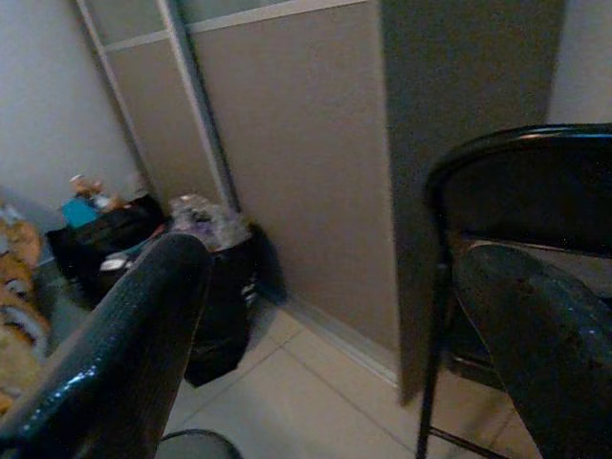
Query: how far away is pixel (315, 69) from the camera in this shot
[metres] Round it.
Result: 0.68 m
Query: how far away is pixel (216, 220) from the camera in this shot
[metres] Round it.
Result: 1.06 m
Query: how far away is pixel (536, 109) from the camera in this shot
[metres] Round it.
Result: 0.89 m
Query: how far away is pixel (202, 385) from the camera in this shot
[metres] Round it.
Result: 1.03 m
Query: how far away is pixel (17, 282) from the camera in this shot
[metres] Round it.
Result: 1.00 m
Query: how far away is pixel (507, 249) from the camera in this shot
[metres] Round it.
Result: 0.09 m
